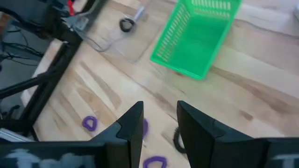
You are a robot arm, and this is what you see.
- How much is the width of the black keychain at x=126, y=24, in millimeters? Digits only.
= 40
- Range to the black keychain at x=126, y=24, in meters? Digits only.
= 0.433
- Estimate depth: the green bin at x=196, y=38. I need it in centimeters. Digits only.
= 32.4
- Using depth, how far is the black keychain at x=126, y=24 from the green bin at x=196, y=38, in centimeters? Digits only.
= 21.1
